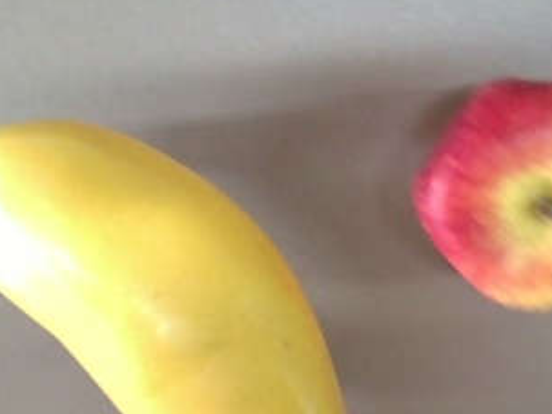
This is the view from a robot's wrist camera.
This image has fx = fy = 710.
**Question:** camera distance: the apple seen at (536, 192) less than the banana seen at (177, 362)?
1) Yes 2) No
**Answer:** 2)

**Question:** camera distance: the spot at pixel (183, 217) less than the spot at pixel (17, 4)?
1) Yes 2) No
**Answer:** 1)

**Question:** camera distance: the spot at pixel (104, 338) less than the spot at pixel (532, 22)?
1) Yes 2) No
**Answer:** 1)

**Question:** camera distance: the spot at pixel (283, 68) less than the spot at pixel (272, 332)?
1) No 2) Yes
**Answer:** 1)

